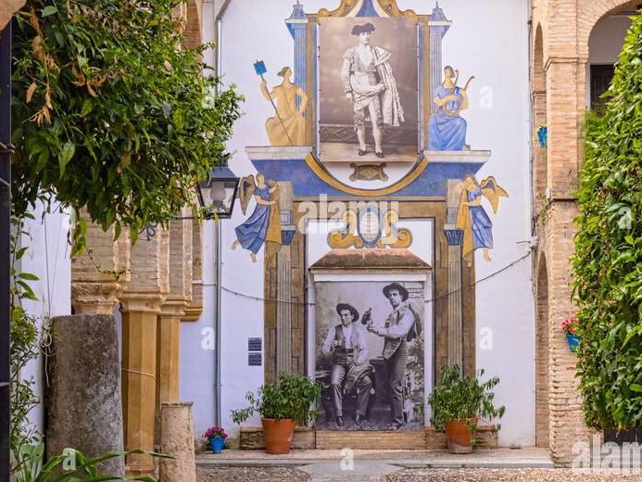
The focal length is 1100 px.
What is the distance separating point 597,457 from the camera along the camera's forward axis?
1521 cm

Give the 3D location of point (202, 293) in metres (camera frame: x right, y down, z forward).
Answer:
(-1.89, 0.84, 17.51)

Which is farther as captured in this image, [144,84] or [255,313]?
[255,313]

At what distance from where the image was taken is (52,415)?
768 cm

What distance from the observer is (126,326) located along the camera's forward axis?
12.9m

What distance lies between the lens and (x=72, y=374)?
24.5 feet

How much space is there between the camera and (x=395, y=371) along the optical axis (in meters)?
17.5

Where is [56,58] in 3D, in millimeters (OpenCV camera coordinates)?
(-1366, -939, 5715)

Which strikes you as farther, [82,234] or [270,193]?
[270,193]

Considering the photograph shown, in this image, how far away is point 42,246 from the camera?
9.35m

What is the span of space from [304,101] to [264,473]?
6501 mm

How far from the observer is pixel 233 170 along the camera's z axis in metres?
18.0

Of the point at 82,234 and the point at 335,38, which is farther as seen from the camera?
the point at 335,38

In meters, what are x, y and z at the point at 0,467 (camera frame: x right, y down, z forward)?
(-1.36, 0.96, 4.67)

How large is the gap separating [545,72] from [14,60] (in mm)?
12440

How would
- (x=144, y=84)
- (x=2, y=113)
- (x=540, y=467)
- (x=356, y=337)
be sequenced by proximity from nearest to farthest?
(x=2, y=113) → (x=144, y=84) → (x=540, y=467) → (x=356, y=337)

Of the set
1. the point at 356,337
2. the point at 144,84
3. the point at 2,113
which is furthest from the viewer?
the point at 356,337

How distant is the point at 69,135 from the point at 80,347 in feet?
7.30

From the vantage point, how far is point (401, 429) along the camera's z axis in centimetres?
1742

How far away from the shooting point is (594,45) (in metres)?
17.2

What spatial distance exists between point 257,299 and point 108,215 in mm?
11106

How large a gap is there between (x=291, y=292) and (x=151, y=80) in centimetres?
1180

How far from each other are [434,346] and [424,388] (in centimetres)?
70
